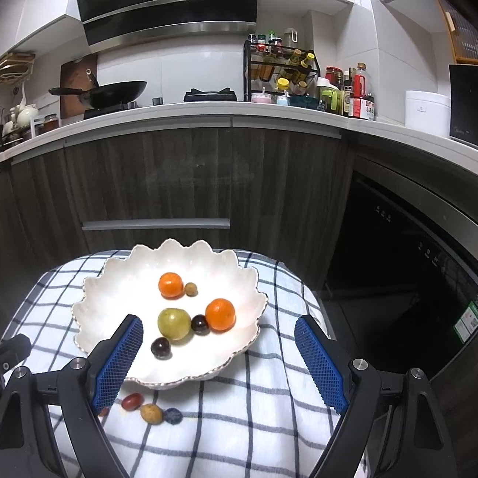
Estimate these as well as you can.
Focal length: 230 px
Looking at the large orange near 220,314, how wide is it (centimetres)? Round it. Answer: It measures about 4cm.
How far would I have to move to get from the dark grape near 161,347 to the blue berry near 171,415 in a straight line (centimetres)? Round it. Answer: It comes to 9cm.
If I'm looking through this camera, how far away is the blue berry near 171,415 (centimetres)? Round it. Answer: Estimated at 21cm.
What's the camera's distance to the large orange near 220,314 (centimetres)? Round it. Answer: Looks like 31cm.
